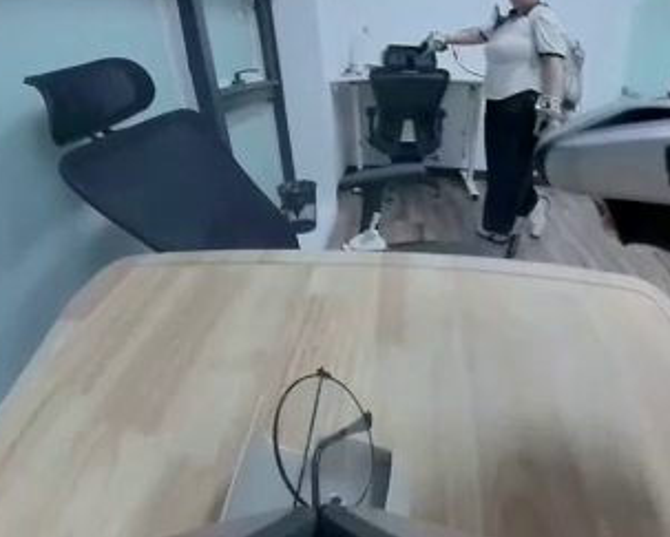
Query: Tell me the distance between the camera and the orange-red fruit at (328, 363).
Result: I don't see an orange-red fruit.
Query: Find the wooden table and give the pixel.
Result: (545, 414)
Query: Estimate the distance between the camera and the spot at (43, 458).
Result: Roughly 7.2 inches from the viewpoint.
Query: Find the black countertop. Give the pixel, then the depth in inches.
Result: I don't see a black countertop.
